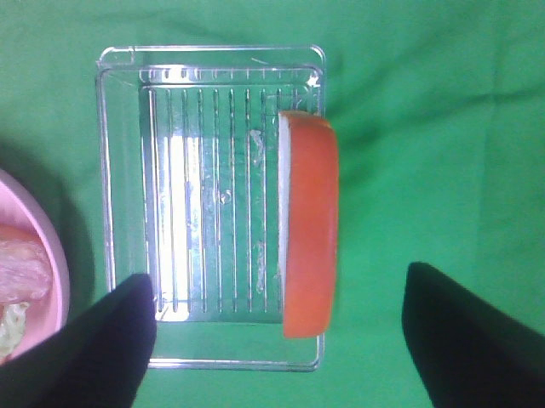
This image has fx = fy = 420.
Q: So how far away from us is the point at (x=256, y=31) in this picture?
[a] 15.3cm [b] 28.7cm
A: b
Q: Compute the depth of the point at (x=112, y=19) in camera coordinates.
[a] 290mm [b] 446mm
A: a
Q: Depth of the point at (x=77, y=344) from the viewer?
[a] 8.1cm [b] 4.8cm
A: a
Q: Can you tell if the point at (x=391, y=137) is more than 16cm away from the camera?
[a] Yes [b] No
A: a
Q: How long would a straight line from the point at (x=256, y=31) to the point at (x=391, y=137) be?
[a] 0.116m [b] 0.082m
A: a
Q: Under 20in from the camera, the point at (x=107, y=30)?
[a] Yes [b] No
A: a
